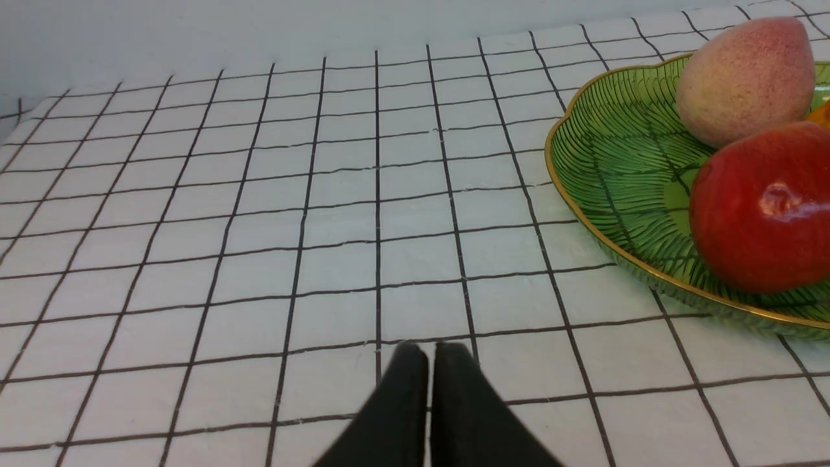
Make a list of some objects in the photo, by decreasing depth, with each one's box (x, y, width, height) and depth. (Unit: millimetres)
green bowl: [545, 54, 285, 286]; 381 mm
pink peach: [676, 17, 140, 132]; 339 mm

